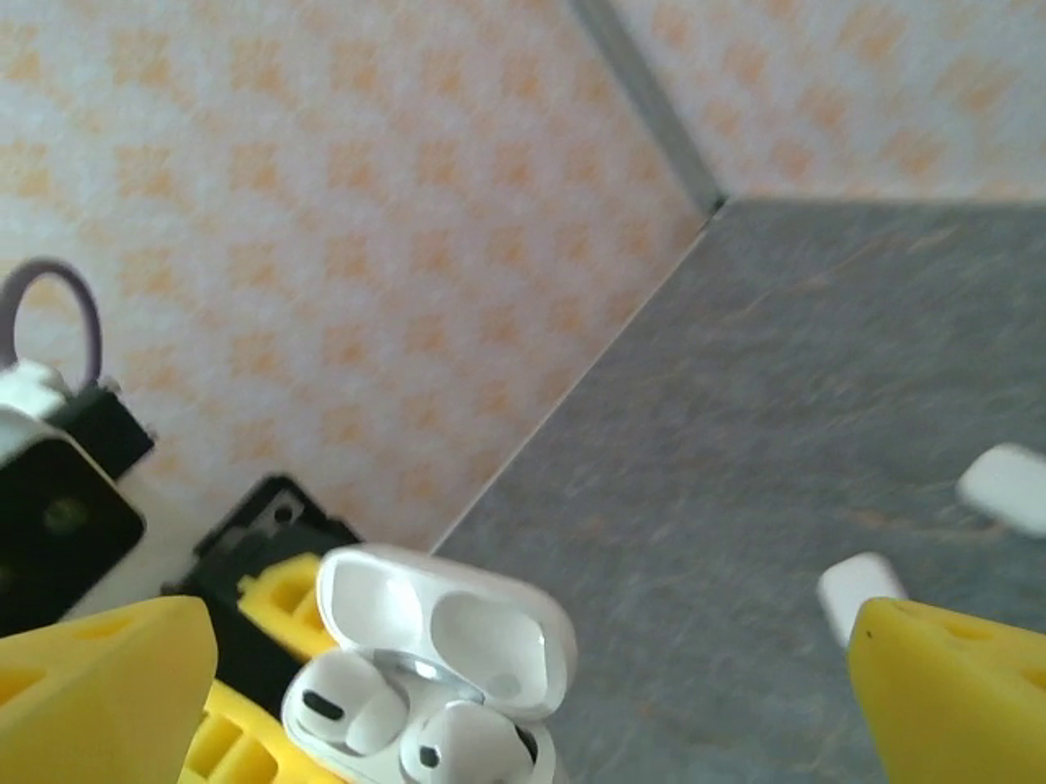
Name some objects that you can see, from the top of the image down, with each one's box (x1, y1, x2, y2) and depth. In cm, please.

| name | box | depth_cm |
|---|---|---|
| white plastic piece | [0, 359, 70, 420] | 16.4 |
| white plastic piece | [958, 444, 1046, 537] | 38.2 |
| white plastic piece | [317, 546, 577, 722] | 11.3 |
| white plastic piece | [817, 552, 907, 648] | 40.4 |
| white wireless earbud | [284, 650, 409, 756] | 11.4 |
| white wireless earbud | [418, 701, 536, 784] | 10.5 |

